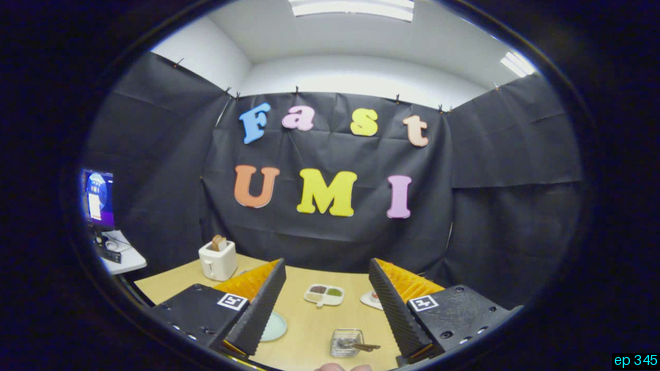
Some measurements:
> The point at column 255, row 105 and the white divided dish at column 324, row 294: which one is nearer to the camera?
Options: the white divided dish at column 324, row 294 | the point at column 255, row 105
the white divided dish at column 324, row 294
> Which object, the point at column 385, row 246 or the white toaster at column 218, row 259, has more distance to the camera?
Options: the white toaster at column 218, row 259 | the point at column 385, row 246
the point at column 385, row 246
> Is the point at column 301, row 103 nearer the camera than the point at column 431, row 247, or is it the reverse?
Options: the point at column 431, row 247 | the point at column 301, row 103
the point at column 431, row 247
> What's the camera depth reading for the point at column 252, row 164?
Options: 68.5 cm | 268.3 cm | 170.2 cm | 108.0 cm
108.0 cm
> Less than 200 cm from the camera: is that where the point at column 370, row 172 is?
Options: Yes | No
Yes
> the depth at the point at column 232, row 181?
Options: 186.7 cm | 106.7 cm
106.7 cm
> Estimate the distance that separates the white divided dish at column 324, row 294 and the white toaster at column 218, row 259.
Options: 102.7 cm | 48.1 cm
48.1 cm
